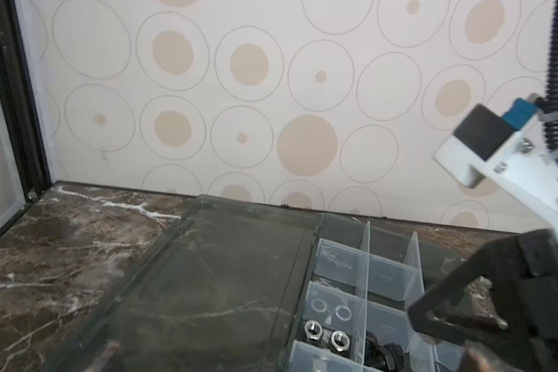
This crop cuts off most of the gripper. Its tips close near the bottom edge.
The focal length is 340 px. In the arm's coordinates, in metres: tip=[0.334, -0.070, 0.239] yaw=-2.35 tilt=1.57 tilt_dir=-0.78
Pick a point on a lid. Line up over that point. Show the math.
Lid: at (199, 312)
Where the gripper would land: below the image
Offset right in the image: about -0.061 m
Offset up in the image: about 0.208 m
Image right, in the arm's axes = (cos(yaw), sin(yaw)) = (cos(-2.35), sin(-2.35)) = (-0.703, -0.711)
Image up, in the arm's axes = (-sin(yaw), cos(yaw)) = (0.711, -0.703)
Move = offset right * image right + offset up * image up = -0.061 * (-0.703, -0.711) + 0.208 * (0.711, -0.703) = (0.191, -0.103) m
Target = tip + move = (0.334, -0.070) + (0.191, -0.103) = (0.525, -0.173) m
Distance to move = sqrt(0.191^2 + (-0.103)^2) = 0.217 m
Lined up before moving (within 0.02 m)? 0.217 >= 0.02, so no
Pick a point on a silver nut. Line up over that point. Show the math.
Silver nut: at (339, 337)
Where the gripper would land: below the image
Offset right in the image: about 0.097 m
Offset up in the image: about 0.193 m
Image right, in the arm's axes = (cos(yaw), sin(yaw)) = (cos(-2.35), sin(-2.35)) = (-0.703, -0.711)
Image up, in the arm's axes = (-sin(yaw), cos(yaw)) = (0.711, -0.703)
Move = offset right * image right + offset up * image up = 0.097 * (-0.703, -0.711) + 0.193 * (0.711, -0.703) = (0.069, -0.205) m
Target = tip + move = (0.334, -0.070) + (0.069, -0.205) = (0.403, -0.275) m
Distance to move = sqrt(0.069^2 + (-0.205)^2) = 0.216 m
Lined up before moving (within 0.02 m)? 0.216 >= 0.02, so no
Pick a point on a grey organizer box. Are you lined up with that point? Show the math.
Grey organizer box: at (361, 281)
Where the gripper would land: below the image
Offset right in the image: about 0.124 m
Offset up in the image: about 0.243 m
Image right, in the arm's axes = (cos(yaw), sin(yaw)) = (cos(-2.35), sin(-2.35)) = (-0.703, -0.711)
Image up, in the arm's axes = (-sin(yaw), cos(yaw)) = (0.711, -0.703)
Move = offset right * image right + offset up * image up = 0.124 * (-0.703, -0.711) + 0.243 * (0.711, -0.703) = (0.086, -0.259) m
Target = tip + move = (0.334, -0.070) + (0.086, -0.259) = (0.420, -0.329) m
Distance to move = sqrt(0.086^2 + (-0.259)^2) = 0.273 m
Lined up (within 0.02 m)? 0.273 >= 0.02, so no
